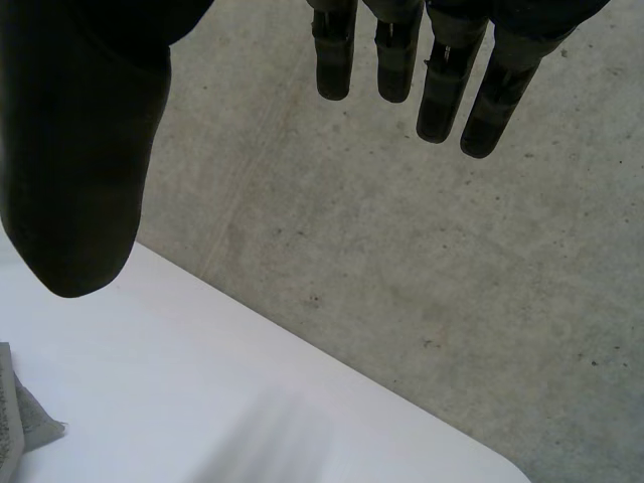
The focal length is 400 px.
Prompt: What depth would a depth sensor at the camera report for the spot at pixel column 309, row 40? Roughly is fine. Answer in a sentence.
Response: The spot at pixel column 309, row 40 appears at a camera distance of 657 mm.

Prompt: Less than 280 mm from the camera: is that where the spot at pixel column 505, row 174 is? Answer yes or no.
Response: no

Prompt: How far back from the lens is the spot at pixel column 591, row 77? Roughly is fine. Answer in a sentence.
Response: From the lens, the spot at pixel column 591, row 77 is about 577 mm away.

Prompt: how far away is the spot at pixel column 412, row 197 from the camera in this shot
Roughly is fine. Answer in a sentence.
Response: The z-distance from the camera to the spot at pixel column 412, row 197 is 649 mm.

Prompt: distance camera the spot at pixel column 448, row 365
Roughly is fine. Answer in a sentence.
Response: The z-distance from the camera to the spot at pixel column 448, row 365 is 665 mm.

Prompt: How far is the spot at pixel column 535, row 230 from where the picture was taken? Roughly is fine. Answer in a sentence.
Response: The distance between the lens and the spot at pixel column 535, row 230 is 614 mm.

